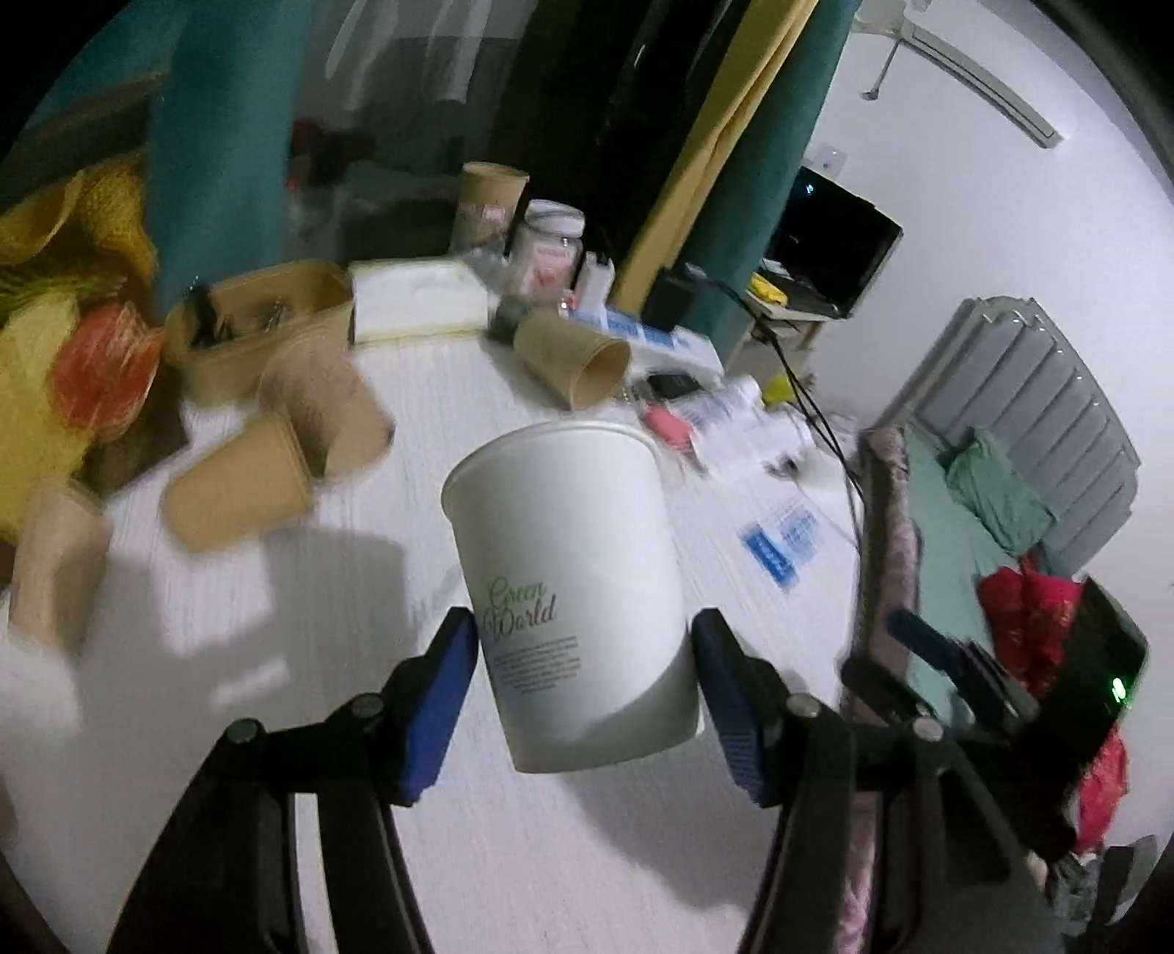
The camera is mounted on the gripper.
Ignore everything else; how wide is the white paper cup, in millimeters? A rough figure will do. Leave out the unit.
51
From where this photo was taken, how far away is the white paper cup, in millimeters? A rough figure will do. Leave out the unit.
98
